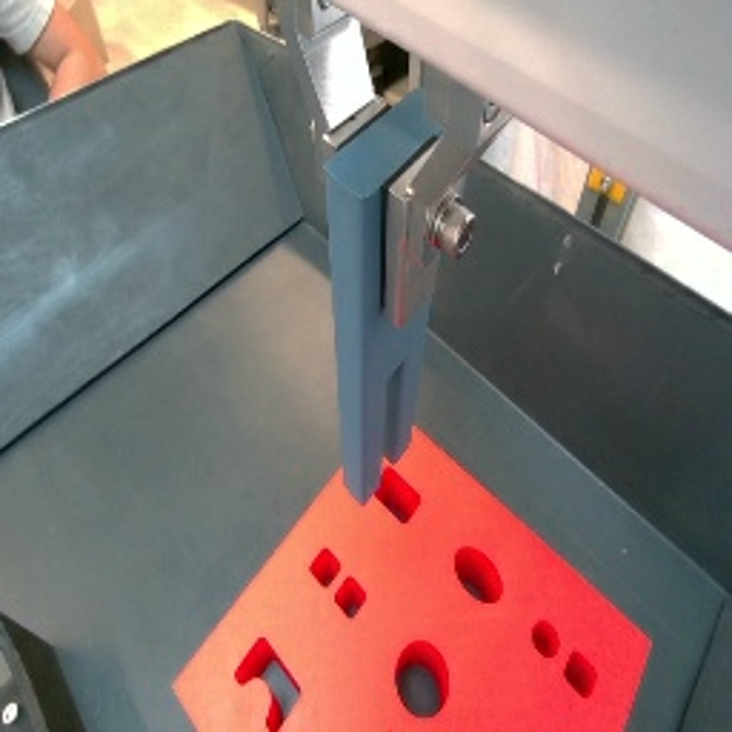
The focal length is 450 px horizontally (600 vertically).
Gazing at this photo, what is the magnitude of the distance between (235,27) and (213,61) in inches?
1.71

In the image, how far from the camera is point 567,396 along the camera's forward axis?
0.413 m

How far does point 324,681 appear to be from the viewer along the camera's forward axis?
292mm

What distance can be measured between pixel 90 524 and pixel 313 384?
22.7 centimetres

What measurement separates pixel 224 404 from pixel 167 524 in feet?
0.343

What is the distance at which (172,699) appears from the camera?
1.085 feet

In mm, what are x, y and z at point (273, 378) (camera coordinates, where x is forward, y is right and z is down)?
(476, -90, 10)

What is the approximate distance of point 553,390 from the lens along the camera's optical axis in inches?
16.60

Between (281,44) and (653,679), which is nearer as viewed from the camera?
(653,679)

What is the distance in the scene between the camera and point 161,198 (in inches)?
19.62

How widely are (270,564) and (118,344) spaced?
282 millimetres

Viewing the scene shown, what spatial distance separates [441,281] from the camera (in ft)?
1.555

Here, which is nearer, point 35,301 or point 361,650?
point 361,650

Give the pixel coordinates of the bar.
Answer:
(367, 318)

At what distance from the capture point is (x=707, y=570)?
0.369 metres

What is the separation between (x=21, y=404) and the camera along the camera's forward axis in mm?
441

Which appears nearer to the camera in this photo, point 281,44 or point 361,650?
point 361,650

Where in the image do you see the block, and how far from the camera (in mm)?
(501,661), 295 mm

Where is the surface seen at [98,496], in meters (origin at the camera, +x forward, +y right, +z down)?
(0.412, -0.241, 0.091)
